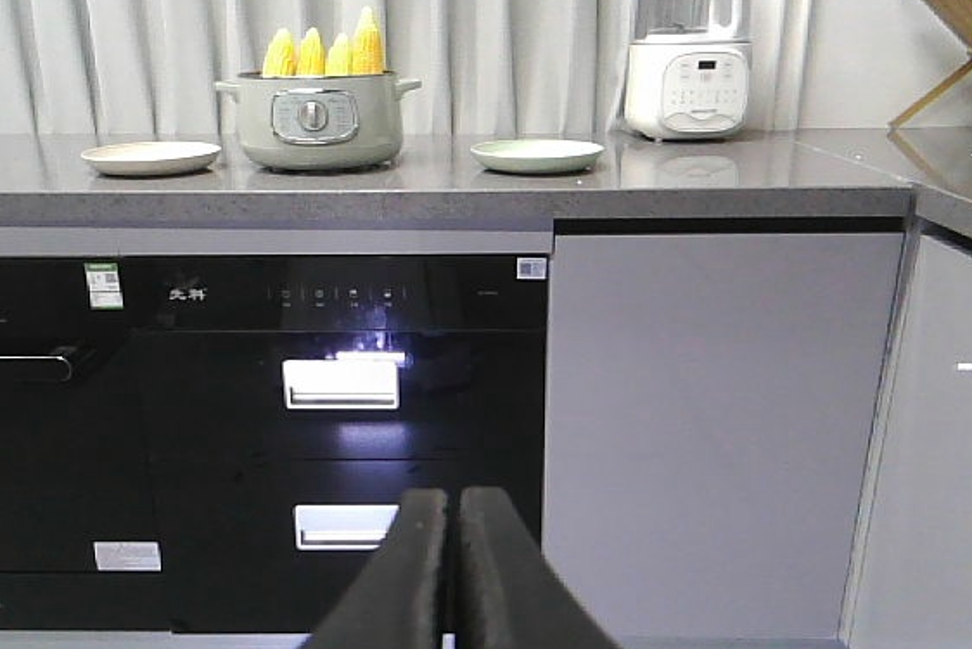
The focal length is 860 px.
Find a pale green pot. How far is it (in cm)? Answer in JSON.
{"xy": [315, 118], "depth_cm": 126.1}
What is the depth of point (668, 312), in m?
1.180
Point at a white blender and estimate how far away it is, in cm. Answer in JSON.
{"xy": [685, 63], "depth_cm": 146.3}
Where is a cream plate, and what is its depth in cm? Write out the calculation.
Position in the image: (153, 160)
Edge pixels: (84, 162), (218, 157)
Span in pixels = sqrt((218 - 84)^2 + (162 - 157)^2) = 134 px
Real span: about 19.3 cm
Distance = focal length * real span / span in pixels = 860 * 19.3 / 134 = 123.9 cm
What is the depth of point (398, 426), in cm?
126.2
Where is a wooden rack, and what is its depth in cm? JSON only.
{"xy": [964, 4], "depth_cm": 145.2}
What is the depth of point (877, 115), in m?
1.693
